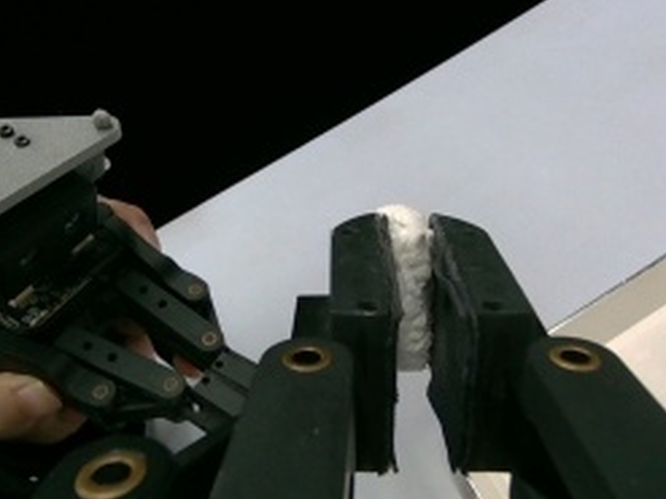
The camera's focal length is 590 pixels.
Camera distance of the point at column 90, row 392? around 19.5 centimetres
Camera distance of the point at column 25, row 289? around 19.4 centimetres
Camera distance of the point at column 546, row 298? around 27.3 centimetres
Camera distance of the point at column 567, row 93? around 39.7 centimetres
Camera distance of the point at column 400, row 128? around 46.7 centimetres
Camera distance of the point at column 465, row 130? around 42.1 centimetres
